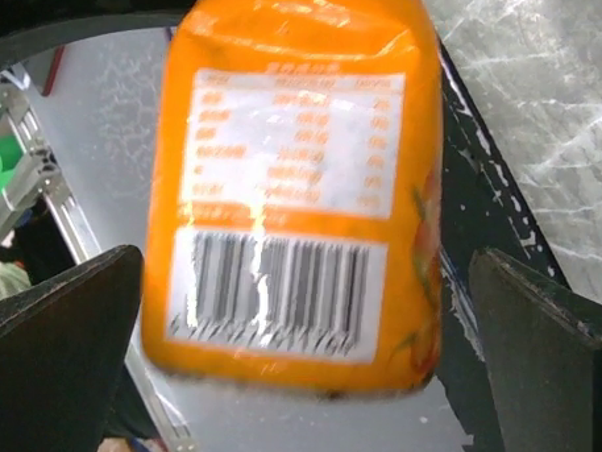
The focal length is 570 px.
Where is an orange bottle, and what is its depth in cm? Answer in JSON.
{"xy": [293, 286], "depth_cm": 9.5}
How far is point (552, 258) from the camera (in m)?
0.33
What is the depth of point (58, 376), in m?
0.10
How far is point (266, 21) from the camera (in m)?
0.11
